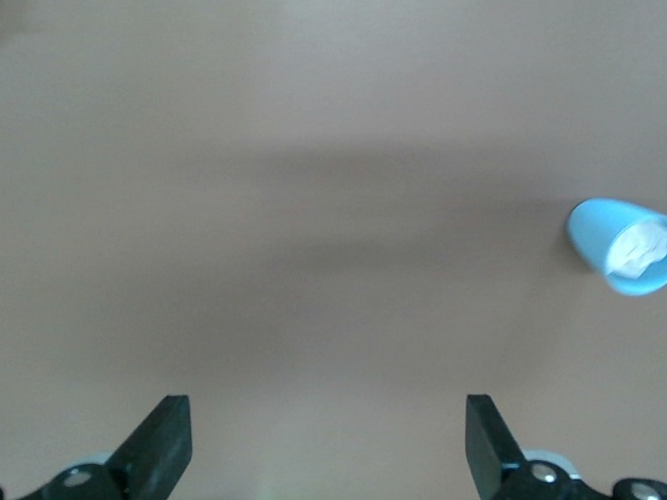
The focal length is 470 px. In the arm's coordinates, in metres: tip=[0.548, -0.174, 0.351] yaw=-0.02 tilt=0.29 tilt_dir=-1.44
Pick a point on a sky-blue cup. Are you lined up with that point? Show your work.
Sky-blue cup: pixel (598, 220)
Where the gripper would land: (333, 166)
Gap right in the picture ≈ 0.265 m
Gap up in the picture ≈ -0.049 m
Picture right, in the arm's axes = (cos(yaw), sin(yaw)) = (cos(-0.02), sin(-0.02)) = (1.000, -0.020)
Picture up, in the arm's axes = (-sin(yaw), cos(yaw)) = (0.020, 1.000)
Move = gap right · picture right + gap up · picture up = 0.265 · (1.000, -0.020) + (-0.049) · (0.020, 1.000) = (0.264, -0.054) m
Goal = tip + move = (0.548, -0.174) + (0.264, -0.054) = (0.812, -0.228) m
Distance to move = √(0.264² + (-0.054)²) = 0.269 m
Lined up (within 0.02 m)? 0.269 ≥ 0.02, so no
